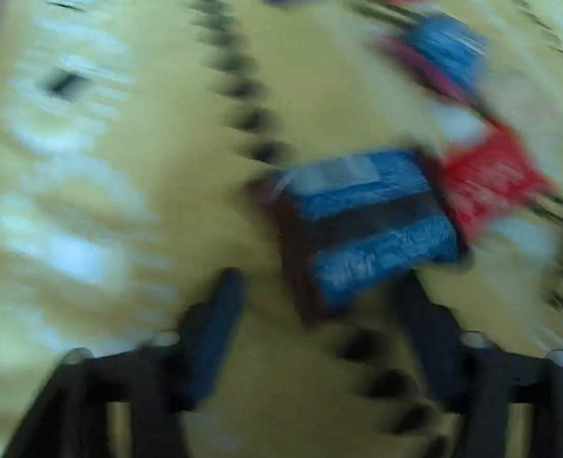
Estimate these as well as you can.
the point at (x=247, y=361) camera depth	0.099 m
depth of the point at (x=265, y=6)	0.158 m
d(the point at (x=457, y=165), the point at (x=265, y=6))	0.143 m
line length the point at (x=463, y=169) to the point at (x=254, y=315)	0.103 m
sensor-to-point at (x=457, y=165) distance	0.122 m
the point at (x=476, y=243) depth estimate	0.120 m
